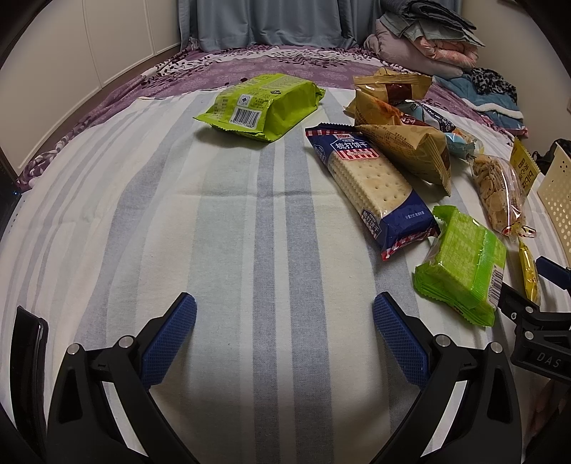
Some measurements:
Okay, how far behind the surface at column 185, row 365 does the surface at column 294, row 241 sit? Answer in metres. Number only.
0.038
Let me know whether the surface at column 398, row 351 is farther from the camera than 0.13 m. Answer yes or no.
no
how far is it the surface at column 294, row 241 to the surface at column 228, row 273
Answer in metres. Number only.
0.041
How far into the scene is the surface at column 249, row 89, counting from the camera? Answer in metres. Number only.
0.182
checking depth order, the surface at column 228, row 273 or the surface at column 426, row 102 nearer the camera?
surface at column 228, row 273
Quick check: how far is the surface at column 249, row 89 from the surface at column 398, row 351? Answer in metres. Number only.
0.237
Is the surface at column 191, row 360 nearer than 0.04 m to the camera or not? Answer yes or no.
no
